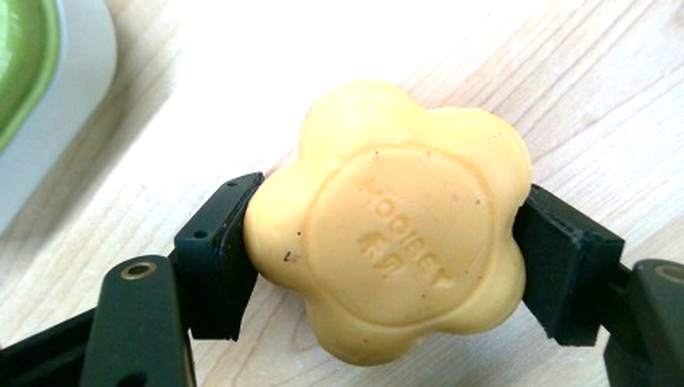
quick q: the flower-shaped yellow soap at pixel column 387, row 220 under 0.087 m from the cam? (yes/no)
yes
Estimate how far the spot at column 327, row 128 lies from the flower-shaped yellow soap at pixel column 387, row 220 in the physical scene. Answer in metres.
about 0.022 m
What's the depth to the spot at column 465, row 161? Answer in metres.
about 0.068 m
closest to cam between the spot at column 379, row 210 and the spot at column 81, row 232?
the spot at column 379, row 210
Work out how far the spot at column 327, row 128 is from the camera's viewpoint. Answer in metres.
about 0.070 m
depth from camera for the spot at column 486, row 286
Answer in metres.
about 0.072 m
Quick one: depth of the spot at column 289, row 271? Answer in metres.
about 0.072 m
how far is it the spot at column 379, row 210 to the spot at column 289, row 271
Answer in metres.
about 0.023 m
